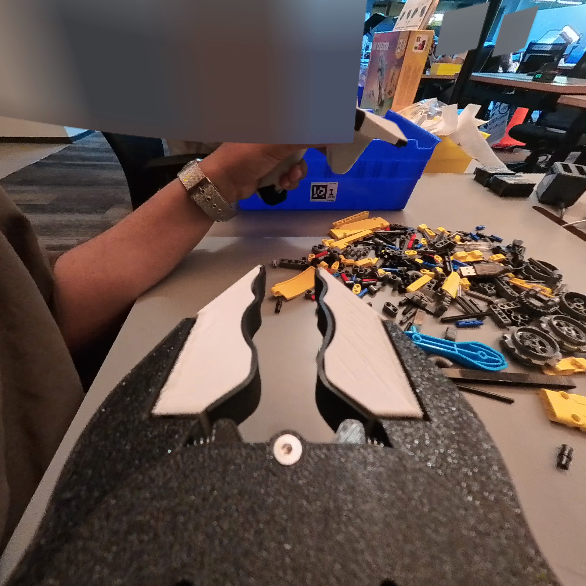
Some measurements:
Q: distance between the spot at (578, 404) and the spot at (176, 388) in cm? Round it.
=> About 27 cm.
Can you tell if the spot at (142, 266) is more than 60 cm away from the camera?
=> No
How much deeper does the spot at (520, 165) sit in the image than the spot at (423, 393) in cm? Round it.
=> Looks like 219 cm.
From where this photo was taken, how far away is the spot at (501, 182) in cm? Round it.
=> 44 cm or so.
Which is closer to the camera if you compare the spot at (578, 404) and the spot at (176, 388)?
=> the spot at (176, 388)
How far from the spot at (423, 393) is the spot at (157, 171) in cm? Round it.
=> That's roughly 92 cm.
